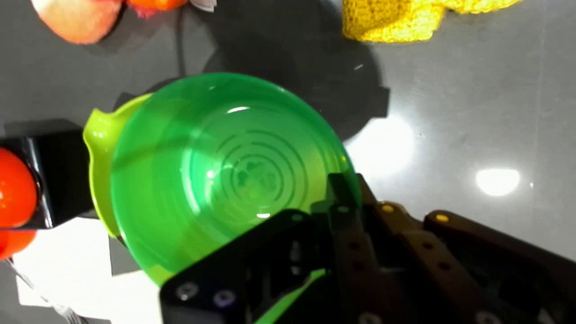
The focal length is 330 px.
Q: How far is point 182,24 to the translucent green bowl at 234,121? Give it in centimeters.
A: roughly 25.5 cm
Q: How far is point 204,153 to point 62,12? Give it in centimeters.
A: roughly 26.3 cm
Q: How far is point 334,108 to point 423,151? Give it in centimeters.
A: roughly 10.9 cm
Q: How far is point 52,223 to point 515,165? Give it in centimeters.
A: roughly 51.0 cm
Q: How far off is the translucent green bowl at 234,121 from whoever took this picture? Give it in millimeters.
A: roughly 180 mm
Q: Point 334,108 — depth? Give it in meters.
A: roughly 0.367 m
